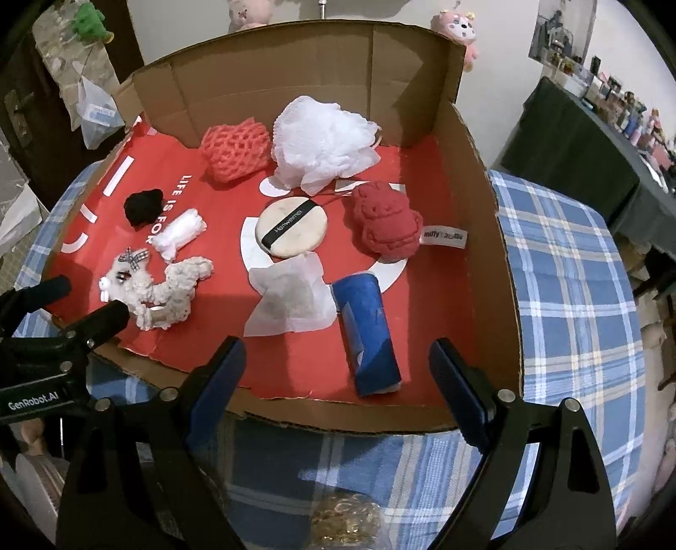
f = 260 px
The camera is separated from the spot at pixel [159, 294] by 6.2 inches.
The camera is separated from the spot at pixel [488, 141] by 38.7 inches.
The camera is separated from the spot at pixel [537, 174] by 30.7 inches.
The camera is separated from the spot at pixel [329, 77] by 7.8 inches.
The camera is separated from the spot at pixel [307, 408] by 4.8 inches.
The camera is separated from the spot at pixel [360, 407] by 5.2 inches.
